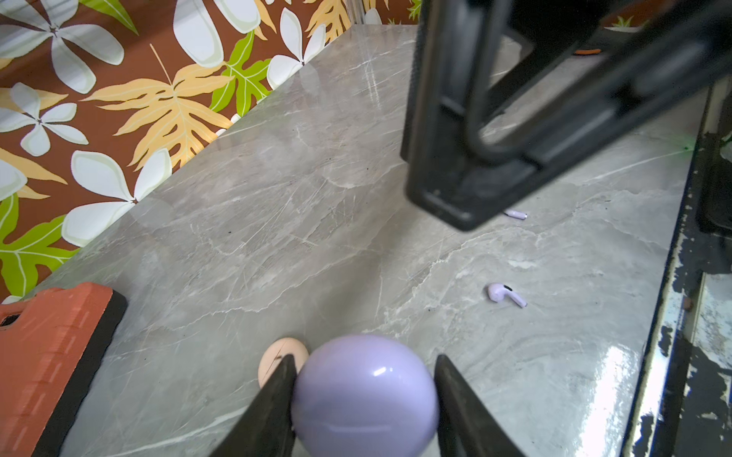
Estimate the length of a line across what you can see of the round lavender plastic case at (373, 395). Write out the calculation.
Actual span ≈ 4.4 cm
Endpoints: (293, 395), (436, 395)
Apparent span = 436 − 293 = 143 px
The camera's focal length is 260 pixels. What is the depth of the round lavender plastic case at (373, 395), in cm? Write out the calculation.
Depth = focal length × actual span / apparent span = 260 × 4.4 / 143 = 8.0 cm
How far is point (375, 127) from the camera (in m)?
0.44
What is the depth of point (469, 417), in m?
0.07
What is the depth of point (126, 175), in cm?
50.1
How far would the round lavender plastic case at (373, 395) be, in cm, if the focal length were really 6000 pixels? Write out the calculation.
Depth = focal length × actual span / apparent span = 6000 × 4.4 / 143 = 184.6 cm
